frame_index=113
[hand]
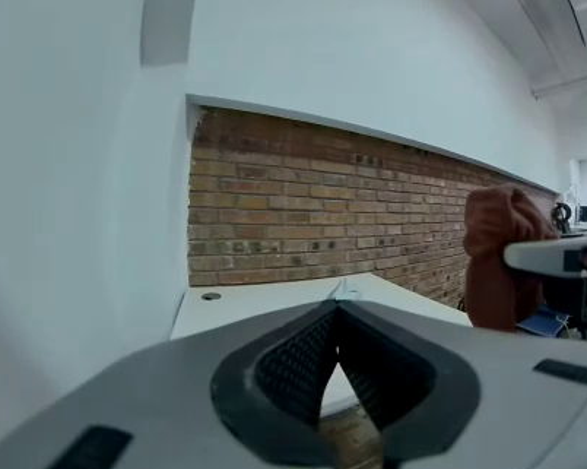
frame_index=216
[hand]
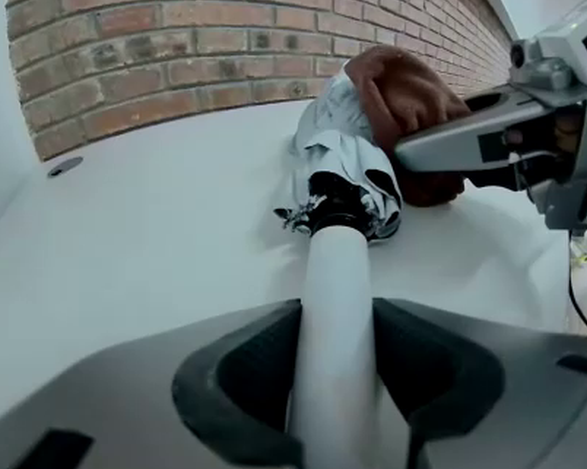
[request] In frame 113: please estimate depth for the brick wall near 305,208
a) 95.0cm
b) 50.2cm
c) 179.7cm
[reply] a)
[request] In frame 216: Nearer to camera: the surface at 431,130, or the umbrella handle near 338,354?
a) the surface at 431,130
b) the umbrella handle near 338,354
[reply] b)
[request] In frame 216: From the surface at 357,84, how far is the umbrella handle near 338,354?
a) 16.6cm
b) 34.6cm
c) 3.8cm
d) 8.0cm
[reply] a)
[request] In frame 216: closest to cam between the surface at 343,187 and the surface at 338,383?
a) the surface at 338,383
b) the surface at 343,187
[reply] a)
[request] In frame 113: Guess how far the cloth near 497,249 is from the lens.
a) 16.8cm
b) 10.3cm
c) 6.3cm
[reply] a)
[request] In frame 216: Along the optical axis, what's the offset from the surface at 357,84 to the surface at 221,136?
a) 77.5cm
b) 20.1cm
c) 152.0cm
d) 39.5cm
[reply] b)
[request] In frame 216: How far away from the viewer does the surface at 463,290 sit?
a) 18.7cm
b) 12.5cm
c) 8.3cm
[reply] b)
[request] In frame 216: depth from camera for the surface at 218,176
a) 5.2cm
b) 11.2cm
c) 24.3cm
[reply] c)
